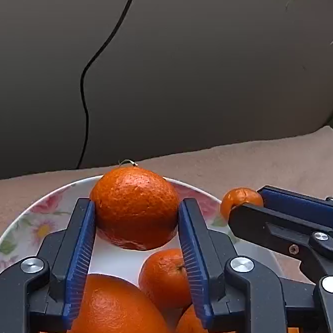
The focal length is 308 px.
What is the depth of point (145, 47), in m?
0.343
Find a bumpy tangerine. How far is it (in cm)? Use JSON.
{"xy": [135, 215], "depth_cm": 11.3}
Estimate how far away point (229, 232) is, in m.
0.187
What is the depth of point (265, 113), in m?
0.559
